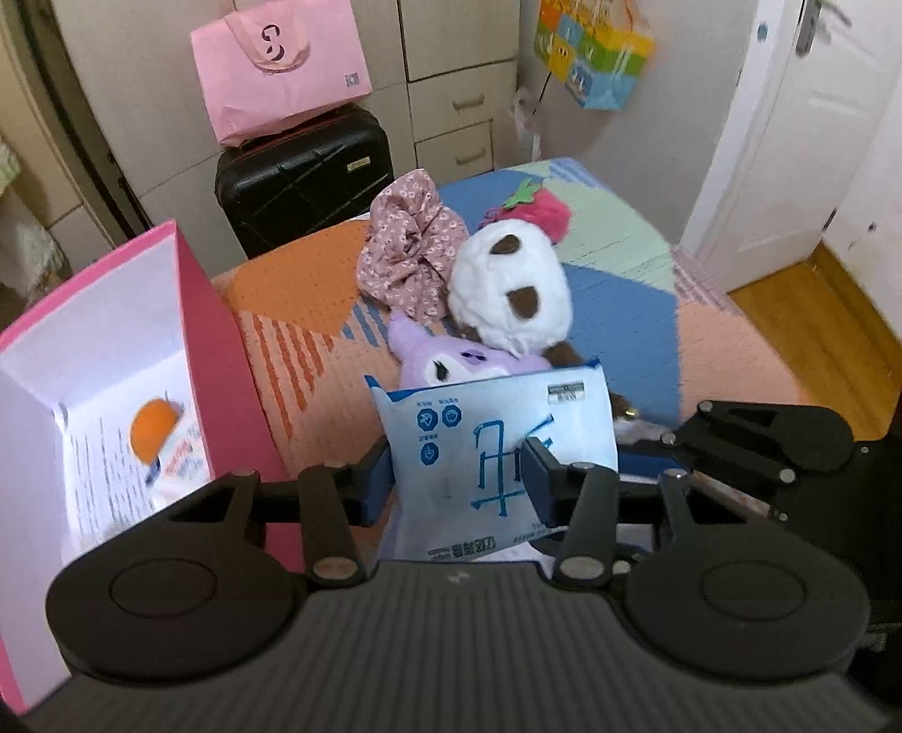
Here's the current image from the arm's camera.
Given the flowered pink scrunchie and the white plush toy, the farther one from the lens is the flowered pink scrunchie.
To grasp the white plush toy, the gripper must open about 71 mm.
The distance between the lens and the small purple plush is 237 mm.
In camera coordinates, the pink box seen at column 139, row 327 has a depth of 242 mm.
